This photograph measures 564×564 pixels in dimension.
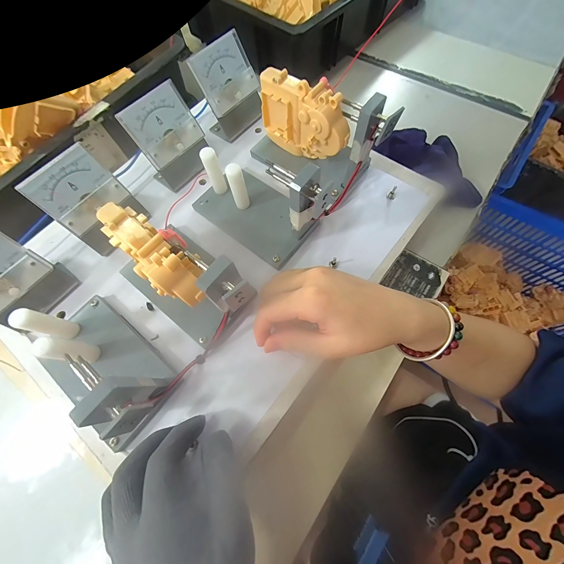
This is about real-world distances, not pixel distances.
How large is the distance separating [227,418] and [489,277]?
3.362 ft

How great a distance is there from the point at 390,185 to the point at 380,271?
0.342 ft

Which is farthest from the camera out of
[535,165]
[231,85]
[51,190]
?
[535,165]

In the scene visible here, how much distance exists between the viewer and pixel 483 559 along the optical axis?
193 mm

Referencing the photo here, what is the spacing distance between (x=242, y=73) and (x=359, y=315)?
297mm

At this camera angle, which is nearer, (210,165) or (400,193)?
(210,165)

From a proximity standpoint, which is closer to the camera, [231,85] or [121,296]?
[121,296]

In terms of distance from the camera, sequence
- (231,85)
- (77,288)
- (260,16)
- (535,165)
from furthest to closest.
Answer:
(535,165), (260,16), (231,85), (77,288)

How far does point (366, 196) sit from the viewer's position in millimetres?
289

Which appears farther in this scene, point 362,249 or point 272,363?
point 362,249

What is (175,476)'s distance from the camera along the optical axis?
16.7cm

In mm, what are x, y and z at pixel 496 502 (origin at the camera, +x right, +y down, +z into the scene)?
(173, 178, 215)

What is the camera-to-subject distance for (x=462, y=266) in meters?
0.889

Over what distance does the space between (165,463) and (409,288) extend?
0.968 feet

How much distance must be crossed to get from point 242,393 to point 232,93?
31.5cm

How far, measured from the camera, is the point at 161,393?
20.6 centimetres

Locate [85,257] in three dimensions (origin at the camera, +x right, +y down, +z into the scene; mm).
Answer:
(-208, -26, 281)

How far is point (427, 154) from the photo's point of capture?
0.344 meters

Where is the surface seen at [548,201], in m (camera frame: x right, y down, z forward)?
(1.102, -0.331, 1.102)

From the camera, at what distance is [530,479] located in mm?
208

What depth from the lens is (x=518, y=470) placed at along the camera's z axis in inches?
8.81

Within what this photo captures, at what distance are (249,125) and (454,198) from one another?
28.5 centimetres

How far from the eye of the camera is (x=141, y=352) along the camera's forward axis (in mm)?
237
